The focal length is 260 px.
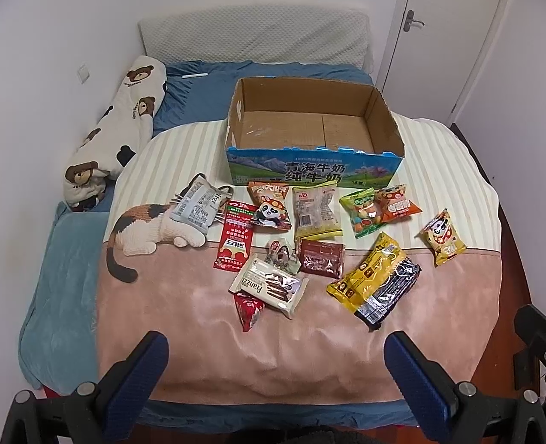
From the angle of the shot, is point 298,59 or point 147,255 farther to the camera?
point 298,59

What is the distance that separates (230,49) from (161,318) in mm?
1651

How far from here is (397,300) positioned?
38.2 centimetres

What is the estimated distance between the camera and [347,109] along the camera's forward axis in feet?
1.953

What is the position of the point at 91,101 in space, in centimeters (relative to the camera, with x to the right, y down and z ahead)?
(-85.4, -61.0, 94.1)

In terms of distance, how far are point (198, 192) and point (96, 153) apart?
72.1 cm

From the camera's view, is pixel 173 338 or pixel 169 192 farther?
pixel 169 192

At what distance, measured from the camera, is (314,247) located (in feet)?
1.460

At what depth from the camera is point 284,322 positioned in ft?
1.288

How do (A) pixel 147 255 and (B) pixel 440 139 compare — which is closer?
(A) pixel 147 255

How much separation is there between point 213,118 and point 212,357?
1108 millimetres

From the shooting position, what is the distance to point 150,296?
0.405 metres

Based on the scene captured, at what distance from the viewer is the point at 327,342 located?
372 mm

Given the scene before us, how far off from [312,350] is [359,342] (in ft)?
0.251

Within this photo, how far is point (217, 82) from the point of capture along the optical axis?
4.438 ft

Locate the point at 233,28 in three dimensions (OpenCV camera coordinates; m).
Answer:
(-0.243, -1.221, 1.314)

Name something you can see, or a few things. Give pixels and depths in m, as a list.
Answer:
- empty cardboard box (308,136): 0.561 m
- bed (230,351): 0.369 m

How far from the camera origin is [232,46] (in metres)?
1.409
